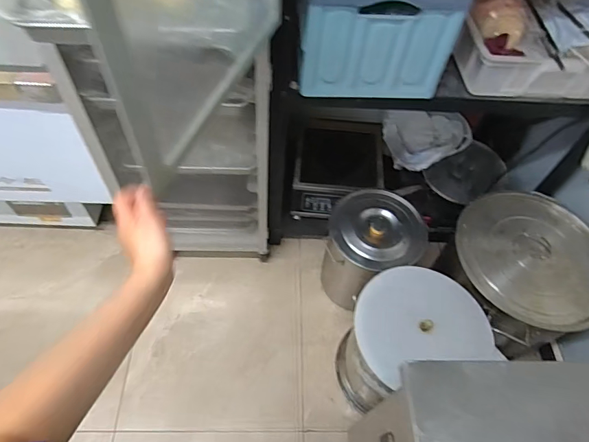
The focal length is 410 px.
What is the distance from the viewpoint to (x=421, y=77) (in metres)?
1.06

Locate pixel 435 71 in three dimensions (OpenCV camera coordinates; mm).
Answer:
(358, -381, 1048)

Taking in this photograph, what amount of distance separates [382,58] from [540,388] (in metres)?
0.78

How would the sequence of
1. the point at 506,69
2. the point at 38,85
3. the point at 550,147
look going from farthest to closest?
the point at 550,147, the point at 506,69, the point at 38,85

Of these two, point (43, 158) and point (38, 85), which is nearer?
point (38, 85)

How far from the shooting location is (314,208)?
163.5cm

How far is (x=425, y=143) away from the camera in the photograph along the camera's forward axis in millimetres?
1632

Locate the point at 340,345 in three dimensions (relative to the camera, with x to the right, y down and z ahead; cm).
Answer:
(16.8, 45.9, 151.9)

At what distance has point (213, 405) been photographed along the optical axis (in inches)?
55.61

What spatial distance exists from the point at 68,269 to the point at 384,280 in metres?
1.33

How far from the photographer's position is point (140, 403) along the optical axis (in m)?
1.40

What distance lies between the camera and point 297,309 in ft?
5.23

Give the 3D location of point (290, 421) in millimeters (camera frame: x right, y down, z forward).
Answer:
(-13, 685, 1407)

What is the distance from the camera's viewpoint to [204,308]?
61.99 inches

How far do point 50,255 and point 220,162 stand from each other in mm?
953

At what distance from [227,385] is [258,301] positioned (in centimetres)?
32.4

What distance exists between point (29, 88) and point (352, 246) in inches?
39.00

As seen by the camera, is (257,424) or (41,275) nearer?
(257,424)

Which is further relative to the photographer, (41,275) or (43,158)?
(41,275)

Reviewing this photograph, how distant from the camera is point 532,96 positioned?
1.15 metres

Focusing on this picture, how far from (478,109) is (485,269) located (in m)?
0.91

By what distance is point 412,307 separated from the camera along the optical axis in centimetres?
115.4

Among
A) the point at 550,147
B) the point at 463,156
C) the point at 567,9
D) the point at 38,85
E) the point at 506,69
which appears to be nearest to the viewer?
the point at 38,85
